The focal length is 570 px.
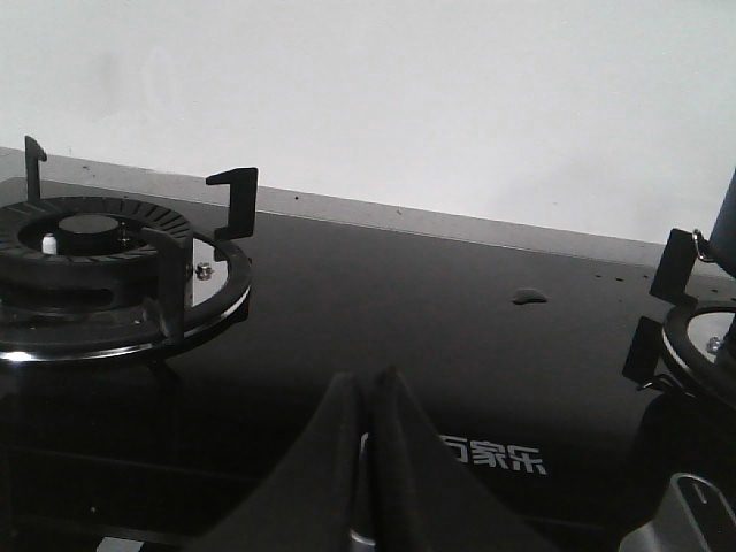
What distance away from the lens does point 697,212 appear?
0.571m

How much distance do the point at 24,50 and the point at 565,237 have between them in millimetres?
547

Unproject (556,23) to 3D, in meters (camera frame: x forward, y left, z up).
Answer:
(0.513, -0.168, 0.206)

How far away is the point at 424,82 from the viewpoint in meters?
0.534

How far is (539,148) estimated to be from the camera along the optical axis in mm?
554

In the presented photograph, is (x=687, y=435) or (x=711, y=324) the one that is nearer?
(x=687, y=435)

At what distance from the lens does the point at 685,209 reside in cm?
57.1

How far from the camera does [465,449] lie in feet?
0.800

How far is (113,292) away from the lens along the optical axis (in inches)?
11.47

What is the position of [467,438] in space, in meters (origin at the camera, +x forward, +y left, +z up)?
(0.251, -0.043, -0.082)

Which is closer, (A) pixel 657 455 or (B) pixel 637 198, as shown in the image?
(A) pixel 657 455

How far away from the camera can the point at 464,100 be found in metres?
0.540

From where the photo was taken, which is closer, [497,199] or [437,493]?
[437,493]

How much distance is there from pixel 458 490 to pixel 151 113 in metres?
0.564

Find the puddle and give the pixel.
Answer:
(529, 294)

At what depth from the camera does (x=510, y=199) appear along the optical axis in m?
0.574

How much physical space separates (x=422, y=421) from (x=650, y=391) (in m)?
0.266

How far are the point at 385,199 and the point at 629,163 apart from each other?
0.240 metres
